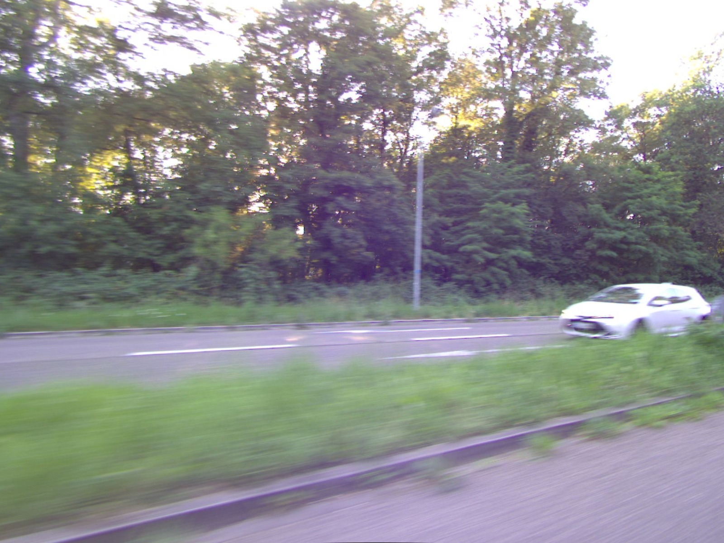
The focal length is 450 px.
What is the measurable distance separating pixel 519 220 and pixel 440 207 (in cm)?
459

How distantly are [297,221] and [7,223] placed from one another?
1051cm

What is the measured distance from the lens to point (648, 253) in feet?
89.8

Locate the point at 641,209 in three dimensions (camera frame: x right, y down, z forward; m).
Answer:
(17.20, -3.65, 26.74)

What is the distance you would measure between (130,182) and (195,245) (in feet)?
22.8

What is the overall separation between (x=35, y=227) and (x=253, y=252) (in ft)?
24.6

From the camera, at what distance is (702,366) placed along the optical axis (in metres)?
6.11

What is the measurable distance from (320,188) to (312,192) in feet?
3.90

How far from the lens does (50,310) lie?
458 inches

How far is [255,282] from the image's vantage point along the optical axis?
18.6 metres

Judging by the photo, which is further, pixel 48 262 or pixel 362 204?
pixel 362 204

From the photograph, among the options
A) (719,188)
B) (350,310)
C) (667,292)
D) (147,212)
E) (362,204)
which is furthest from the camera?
(719,188)

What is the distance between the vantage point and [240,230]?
1777 cm

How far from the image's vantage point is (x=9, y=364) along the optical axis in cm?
710

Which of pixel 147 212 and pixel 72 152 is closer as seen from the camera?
pixel 72 152

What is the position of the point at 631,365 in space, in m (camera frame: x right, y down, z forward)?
(3.60, 1.21, 5.80)

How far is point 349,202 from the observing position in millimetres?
19575

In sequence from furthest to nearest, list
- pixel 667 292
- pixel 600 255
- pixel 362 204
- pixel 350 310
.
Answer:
pixel 600 255
pixel 362 204
pixel 350 310
pixel 667 292

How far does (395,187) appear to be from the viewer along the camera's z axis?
2038cm

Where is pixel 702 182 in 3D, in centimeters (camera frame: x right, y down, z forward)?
(2778, -699, 3526)

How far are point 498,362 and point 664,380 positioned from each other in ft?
7.35

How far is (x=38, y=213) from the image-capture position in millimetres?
17499

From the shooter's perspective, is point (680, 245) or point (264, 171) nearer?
point (264, 171)
